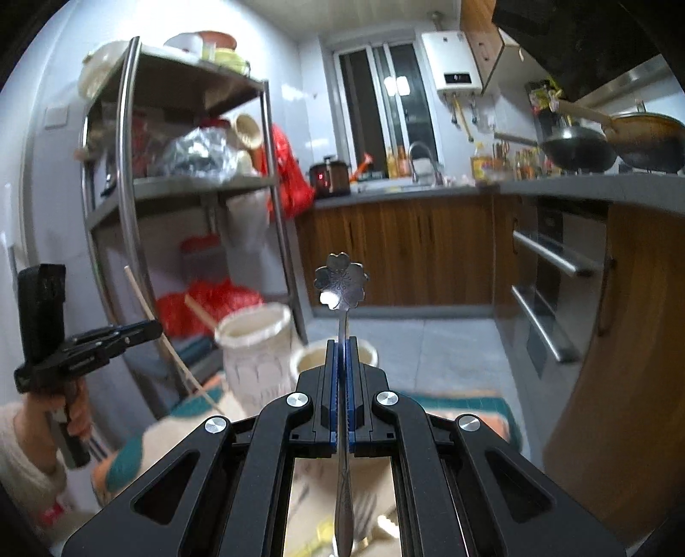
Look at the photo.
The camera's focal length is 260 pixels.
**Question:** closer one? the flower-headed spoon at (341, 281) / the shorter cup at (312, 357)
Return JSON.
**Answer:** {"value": "flower-headed spoon"}

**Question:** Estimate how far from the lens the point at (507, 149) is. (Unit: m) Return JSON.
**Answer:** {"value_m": 1.344}

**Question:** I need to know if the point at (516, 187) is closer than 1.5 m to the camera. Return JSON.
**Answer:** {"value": true}

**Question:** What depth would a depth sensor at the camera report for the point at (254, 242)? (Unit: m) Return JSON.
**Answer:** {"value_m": 1.114}

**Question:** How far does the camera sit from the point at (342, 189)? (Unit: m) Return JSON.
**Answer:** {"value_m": 1.671}

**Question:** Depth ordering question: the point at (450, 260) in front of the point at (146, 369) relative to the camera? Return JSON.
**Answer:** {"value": false}

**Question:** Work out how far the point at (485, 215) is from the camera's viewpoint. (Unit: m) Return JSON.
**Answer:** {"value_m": 1.276}

